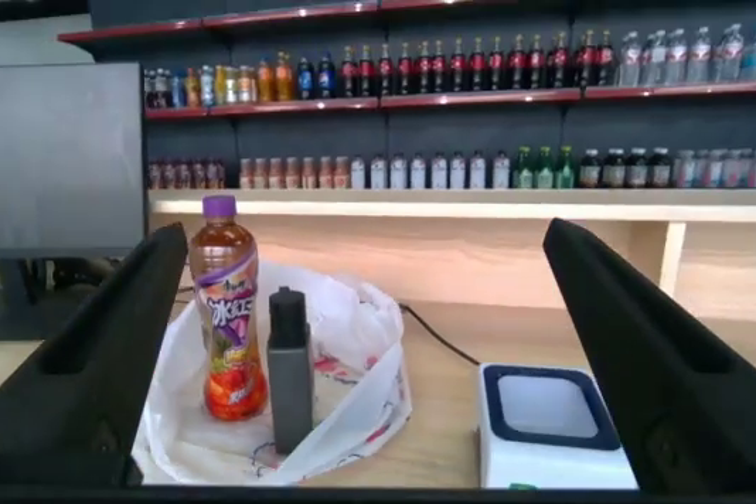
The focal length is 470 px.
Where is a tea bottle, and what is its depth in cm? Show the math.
Pixel: (228, 333)
Endpoints: (219, 195), (235, 421)
Apparent size = √((235 - 219)² + (421 - 195)²) = 227 px
Real size ≈ 21.2 cm
Distance = focal length × real size / apparent size = 470 × 21.2 / 227 = 43.9 cm
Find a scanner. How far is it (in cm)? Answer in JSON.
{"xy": [544, 418], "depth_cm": 33.9}
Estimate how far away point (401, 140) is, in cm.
195.2
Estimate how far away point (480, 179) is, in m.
1.76
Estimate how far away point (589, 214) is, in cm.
54.6
